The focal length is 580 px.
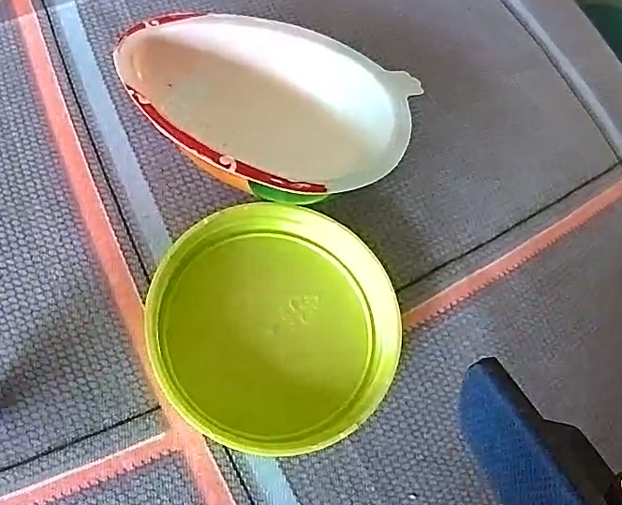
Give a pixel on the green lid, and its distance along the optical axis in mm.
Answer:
[274, 329], 129 mm

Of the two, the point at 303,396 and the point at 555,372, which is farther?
the point at 555,372

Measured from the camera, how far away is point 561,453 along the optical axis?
0.274 feet

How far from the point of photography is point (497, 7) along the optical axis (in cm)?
19.8

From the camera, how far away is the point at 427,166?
16.0 cm

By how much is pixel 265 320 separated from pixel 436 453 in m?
0.052

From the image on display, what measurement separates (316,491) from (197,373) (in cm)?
3.7

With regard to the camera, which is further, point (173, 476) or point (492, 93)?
point (492, 93)

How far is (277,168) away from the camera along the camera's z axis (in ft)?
0.389

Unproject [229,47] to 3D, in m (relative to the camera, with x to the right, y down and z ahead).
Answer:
(-0.020, -0.051, 0.136)

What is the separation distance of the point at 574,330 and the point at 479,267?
36mm

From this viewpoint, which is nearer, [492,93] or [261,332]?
[261,332]

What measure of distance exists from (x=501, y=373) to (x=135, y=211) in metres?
0.090

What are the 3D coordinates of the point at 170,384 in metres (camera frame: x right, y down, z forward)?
(-0.028, 0.027, 0.113)

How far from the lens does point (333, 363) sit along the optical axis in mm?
128

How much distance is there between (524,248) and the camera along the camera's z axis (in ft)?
0.521

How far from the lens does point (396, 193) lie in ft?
0.504

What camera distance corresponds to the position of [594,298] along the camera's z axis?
0.523ft
